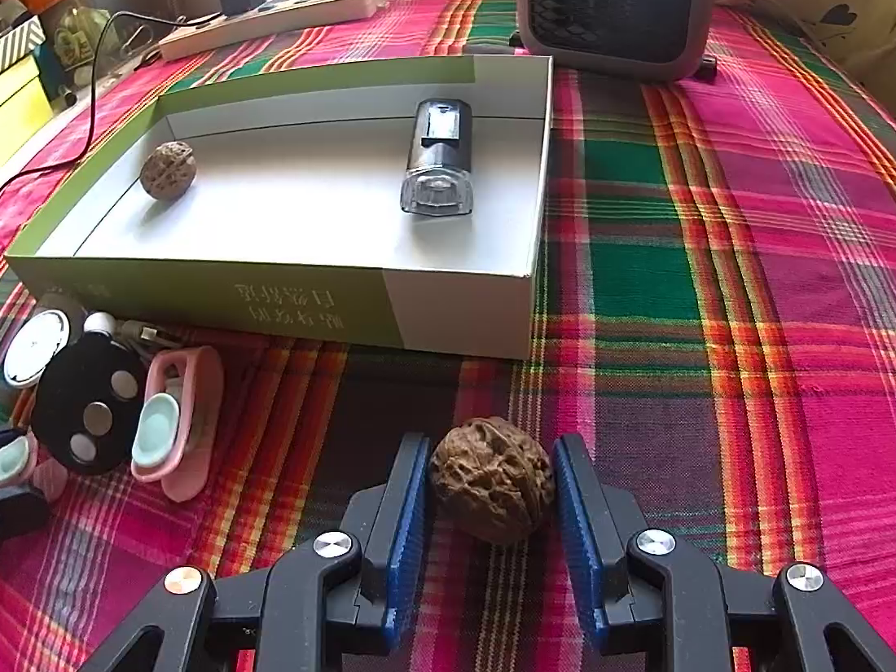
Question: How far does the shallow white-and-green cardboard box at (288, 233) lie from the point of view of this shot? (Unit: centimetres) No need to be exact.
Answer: About 19 centimetres.

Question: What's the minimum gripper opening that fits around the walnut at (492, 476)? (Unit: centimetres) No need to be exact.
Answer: About 3 centimetres.

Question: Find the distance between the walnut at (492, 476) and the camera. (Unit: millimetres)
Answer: About 104 millimetres.

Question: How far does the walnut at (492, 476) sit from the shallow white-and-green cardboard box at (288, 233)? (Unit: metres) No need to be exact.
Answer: About 0.14 metres.

